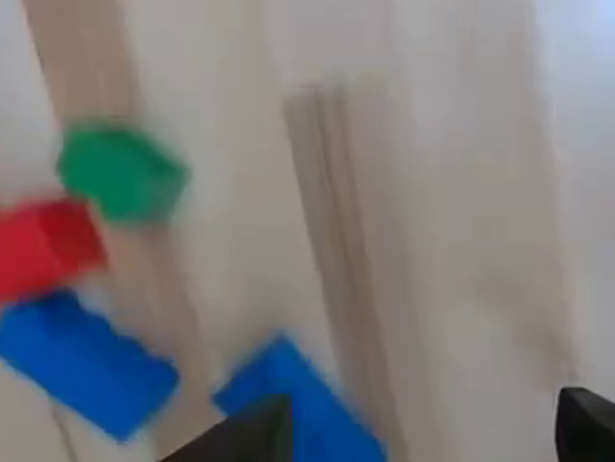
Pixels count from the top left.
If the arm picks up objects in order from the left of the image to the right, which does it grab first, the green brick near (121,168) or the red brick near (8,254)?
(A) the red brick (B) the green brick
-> (A)
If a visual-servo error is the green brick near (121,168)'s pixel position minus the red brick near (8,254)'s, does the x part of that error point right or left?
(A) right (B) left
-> (A)
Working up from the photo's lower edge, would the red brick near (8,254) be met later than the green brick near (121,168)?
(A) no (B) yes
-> (A)
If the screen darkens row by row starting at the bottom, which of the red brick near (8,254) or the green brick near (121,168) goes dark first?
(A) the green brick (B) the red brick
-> (B)
